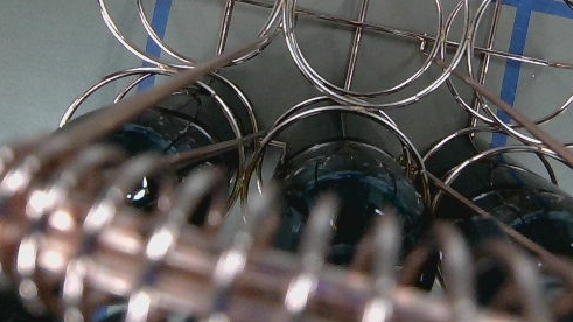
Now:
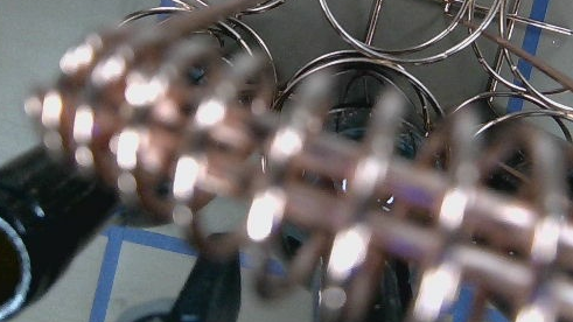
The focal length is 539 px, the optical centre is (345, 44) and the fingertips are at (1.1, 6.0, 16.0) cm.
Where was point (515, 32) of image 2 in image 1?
[492, 66]
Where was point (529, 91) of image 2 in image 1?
[504, 129]
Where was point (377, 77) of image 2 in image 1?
[356, 117]
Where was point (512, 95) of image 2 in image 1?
[492, 130]
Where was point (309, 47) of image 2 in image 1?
[291, 90]
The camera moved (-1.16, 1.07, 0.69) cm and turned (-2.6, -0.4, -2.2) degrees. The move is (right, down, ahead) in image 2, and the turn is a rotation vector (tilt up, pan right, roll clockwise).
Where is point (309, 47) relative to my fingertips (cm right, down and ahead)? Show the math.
Same point in image 1: (291, 90)
Lens distortion: small
Without the rotation = (291, 90) rotated by (2.6, 0.4, 2.2) degrees = (294, 63)
Shift in y = 63 − 47 = 16 px
Pixels from centre = 63 − 44 = 19 px
Depth = (focal length × move down − pixels from centre × move ahead) / shift = (539 × 1.07 − 19 × 0.69) / 16 = (576.73 − 13.11) / 16 = 563.62 / 16 = 35.2 cm
Right of the camera = (x − centre x) × depth / focal length = (309 − 345) × 35.2 / 539 = -2.4 cm
Down from the camera = (y − centre y) × depth / focal length = (47 − 44) × 35.2 / 539 = 0.2 cm
From the fingertips = (right, down, depth) − fingertips = (-2.4, 0.2, 35.2) − (1.1, 6.0, 16.0) = (-3.5, -5.8, 19.2) cm
Between the fingers? no
